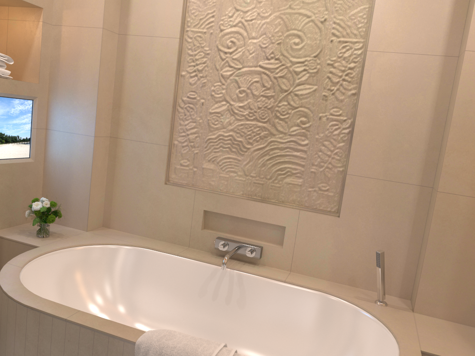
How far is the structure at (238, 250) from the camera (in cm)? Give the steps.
Opposite edges: (214, 247), (262, 247)
Real span ≈ 26.8 cm
Apparent span = 262 − 214 = 48 px
Focal length ≈ 410 px
Distance from the camera = focal length × real span / apparent span = 410 × 26.8 / 48 = 228.9 cm
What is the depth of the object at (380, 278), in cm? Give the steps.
Opposite edges: (381, 251), (380, 305)
Real span ≈ 26.6 cm
Apparent span = √((381 − 380)² + (305 − 251)²) = 54 px
Distance from the camera = focal length × real span / apparent span = 410 × 26.6 / 54 = 202.0 cm
